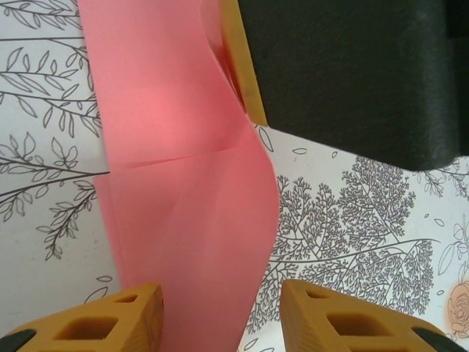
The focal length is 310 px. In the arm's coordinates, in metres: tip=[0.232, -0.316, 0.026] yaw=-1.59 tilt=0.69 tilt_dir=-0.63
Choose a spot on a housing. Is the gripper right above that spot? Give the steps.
Housing: at (344, 64)
Spot straight below the gripper: (202, 285)
Gap right in the picture ≈ 0.001 m
Gap up in the picture ≈ 0.050 m
Picture right, in the arm's axes = (cos(yaw), sin(yaw)) = (cos(-1.59), sin(-1.59)) = (-0.019, -1.000)
Picture up, in the arm's axes = (-sin(yaw), cos(yaw)) = (1.000, -0.019)
Move = gap right · picture right + gap up · picture up = 0.001 · (-0.019, -1.000) + 0.050 · (1.000, -0.019) = (0.050, -0.002) m
New position = tip + move = (0.232, -0.316) + (0.050, -0.002) = (0.282, -0.318) m
Distance to move = √(0.050² + (-0.002)²) = 0.050 m
Lined up (within 0.02 m)? 0.050 ≥ 0.02, so no
